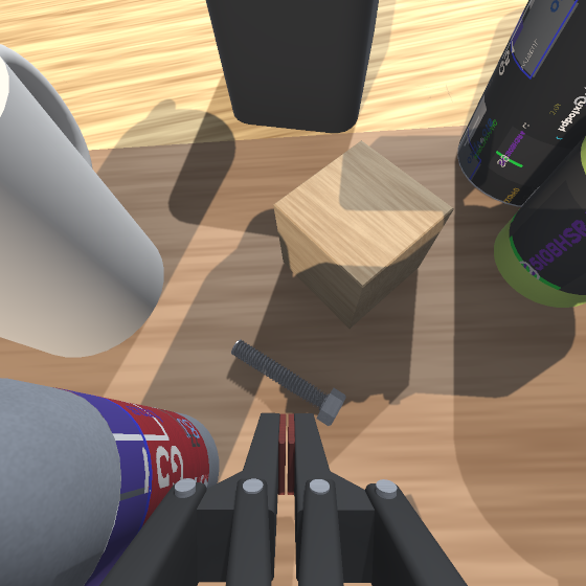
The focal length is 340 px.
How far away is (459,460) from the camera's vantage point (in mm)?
136

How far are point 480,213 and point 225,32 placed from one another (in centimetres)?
15.9

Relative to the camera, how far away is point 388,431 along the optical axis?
142 mm

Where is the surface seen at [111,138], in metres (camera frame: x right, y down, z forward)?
(-0.116, -0.099, 0.219)

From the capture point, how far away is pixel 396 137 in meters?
0.205

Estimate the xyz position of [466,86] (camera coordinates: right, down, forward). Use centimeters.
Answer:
(11.1, -13.3, 22.0)

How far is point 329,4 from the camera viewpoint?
0.488ft

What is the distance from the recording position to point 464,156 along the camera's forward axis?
0.183 m

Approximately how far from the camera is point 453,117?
209 mm

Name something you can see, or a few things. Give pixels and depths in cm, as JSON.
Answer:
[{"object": "bolt", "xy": [291, 382], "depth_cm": 14.3}, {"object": "mug", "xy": [63, 230], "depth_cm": 10.8}, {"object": "bin", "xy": [295, 60], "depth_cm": 17.4}, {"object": "bottle", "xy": [85, 479], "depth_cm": 5.9}, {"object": "block", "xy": [358, 230], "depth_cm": 12.5}]

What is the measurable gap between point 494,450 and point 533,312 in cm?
6.6

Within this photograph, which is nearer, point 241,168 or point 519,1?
point 241,168

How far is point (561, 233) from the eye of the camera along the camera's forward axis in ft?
0.419

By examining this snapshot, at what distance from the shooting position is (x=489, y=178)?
0.567ft

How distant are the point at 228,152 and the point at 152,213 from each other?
0.196 feet

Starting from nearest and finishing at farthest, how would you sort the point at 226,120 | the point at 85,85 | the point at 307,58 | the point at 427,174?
the point at 307,58
the point at 427,174
the point at 226,120
the point at 85,85

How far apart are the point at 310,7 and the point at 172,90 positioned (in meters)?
0.123

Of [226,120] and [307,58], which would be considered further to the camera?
[226,120]
